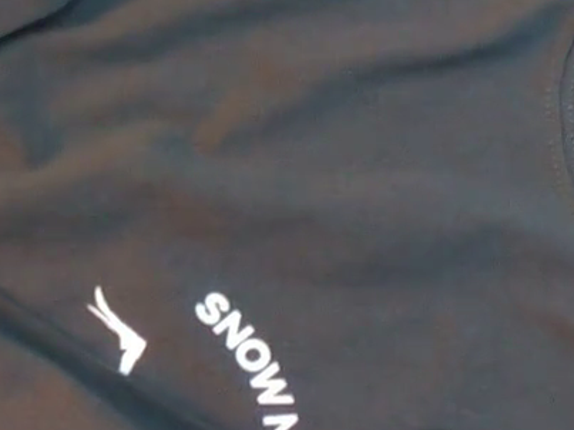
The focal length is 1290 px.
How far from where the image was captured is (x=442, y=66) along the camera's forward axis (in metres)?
0.38

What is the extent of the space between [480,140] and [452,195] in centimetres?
2.0

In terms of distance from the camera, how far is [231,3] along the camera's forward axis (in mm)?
385

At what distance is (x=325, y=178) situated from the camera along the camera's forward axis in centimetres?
36.7

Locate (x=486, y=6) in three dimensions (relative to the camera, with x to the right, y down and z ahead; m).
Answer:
(0.058, -0.062, 0.392)

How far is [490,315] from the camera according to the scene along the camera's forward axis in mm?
359

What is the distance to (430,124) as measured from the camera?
37.7cm

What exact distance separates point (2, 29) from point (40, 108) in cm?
2.8

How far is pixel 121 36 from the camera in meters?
0.38

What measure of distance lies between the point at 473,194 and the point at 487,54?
0.04 m

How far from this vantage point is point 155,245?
355 mm

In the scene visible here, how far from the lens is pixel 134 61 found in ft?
1.23

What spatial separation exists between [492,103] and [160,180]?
0.10 metres

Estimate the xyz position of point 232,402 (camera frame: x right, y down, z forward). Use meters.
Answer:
(-0.014, 0.050, 0.343)

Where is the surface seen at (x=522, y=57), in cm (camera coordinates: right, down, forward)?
(6.7, -4.6, 38.7)

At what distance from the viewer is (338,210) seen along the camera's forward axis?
14.35 inches
